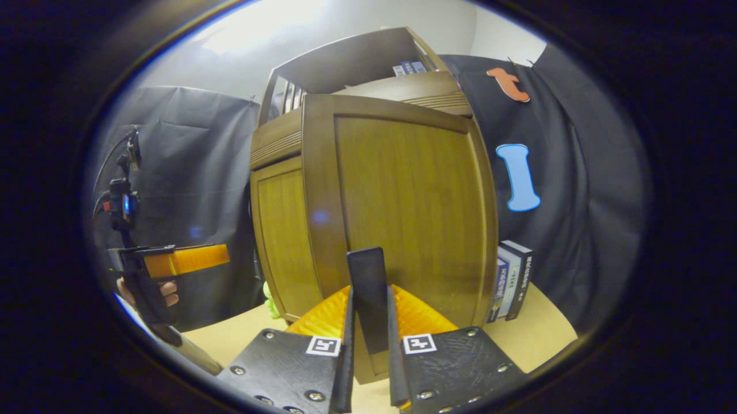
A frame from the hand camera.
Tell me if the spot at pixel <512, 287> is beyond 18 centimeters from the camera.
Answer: yes
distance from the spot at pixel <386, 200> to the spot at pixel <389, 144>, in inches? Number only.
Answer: 2.7
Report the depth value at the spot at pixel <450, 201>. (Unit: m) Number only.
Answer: 0.211
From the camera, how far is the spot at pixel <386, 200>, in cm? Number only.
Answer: 17.8
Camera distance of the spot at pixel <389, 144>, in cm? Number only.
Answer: 18.0
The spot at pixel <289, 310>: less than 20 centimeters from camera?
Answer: no
